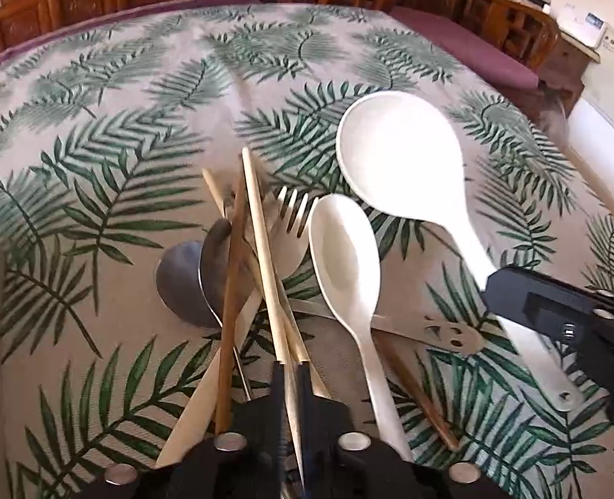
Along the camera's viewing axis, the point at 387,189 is 15.6 cm out.
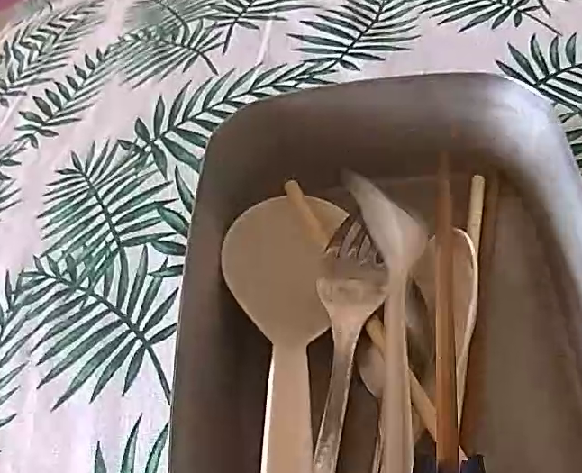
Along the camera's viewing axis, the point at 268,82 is 30.5 cm out.
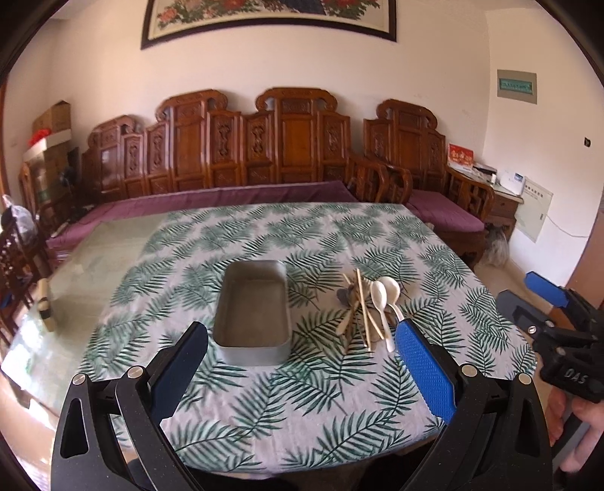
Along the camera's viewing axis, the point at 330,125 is 129.8 cm out.
